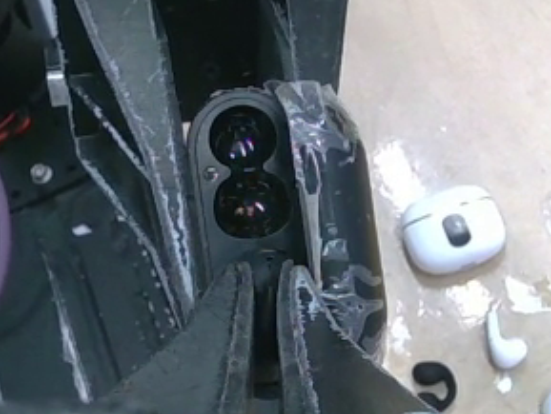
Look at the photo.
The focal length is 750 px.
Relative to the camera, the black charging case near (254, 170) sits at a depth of 16.4 centimeters.
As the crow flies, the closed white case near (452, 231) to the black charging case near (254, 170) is 26.0 centimeters.
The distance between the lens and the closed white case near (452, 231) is 40.4 centimeters.
